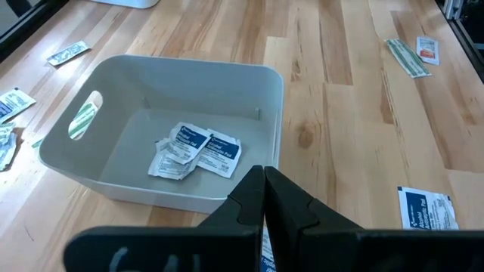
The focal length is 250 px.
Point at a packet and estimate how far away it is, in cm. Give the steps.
Pixel: (221, 152)
Opposite edges: (203, 148), (237, 160)
Size in pixels = √((237 - 203)² + (160 - 148)²) = 36 px
True size ≈ 4.2 cm
Depth = focal length · true size / size in pixels = 250 · 4.2 / 36 = 29.2 cm
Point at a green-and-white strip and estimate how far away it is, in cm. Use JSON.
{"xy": [407, 57], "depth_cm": 38.2}
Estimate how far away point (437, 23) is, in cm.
43.7
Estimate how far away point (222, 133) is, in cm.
29.9
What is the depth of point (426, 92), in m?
0.339
